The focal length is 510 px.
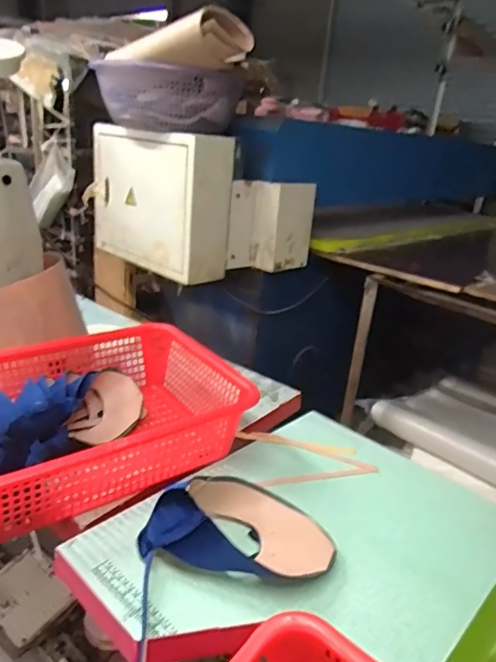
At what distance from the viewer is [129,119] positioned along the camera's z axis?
1.259 meters

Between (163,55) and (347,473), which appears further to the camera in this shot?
(163,55)

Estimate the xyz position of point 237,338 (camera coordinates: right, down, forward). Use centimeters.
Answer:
(-3.4, 2.3, 158.9)

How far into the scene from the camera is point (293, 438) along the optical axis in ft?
2.746

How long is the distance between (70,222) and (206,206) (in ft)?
4.375

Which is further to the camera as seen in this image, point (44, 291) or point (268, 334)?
point (268, 334)

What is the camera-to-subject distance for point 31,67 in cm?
211.8

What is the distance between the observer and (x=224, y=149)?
1.259m

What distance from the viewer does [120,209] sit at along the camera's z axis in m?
1.467

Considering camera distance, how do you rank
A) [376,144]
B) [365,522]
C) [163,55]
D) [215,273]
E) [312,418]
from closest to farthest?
[365,522] → [312,418] → [163,55] → [215,273] → [376,144]

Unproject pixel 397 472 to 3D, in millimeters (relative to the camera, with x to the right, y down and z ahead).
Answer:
(225, 213, 761)

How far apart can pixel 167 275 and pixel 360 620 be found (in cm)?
102.1

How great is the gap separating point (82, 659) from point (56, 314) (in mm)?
828

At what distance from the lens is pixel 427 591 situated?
567 mm

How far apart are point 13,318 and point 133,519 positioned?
41.3 centimetres

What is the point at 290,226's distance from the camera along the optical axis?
4.689 feet

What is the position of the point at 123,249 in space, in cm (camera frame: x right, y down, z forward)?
(-36.8, -24.1, 149.0)

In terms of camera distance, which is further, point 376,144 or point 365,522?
point 376,144

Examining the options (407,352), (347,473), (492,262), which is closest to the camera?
(347,473)

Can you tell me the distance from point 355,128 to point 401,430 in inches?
38.92

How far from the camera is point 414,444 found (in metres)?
1.591

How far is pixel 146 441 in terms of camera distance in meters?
0.614

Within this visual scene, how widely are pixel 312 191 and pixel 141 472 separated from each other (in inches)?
40.43
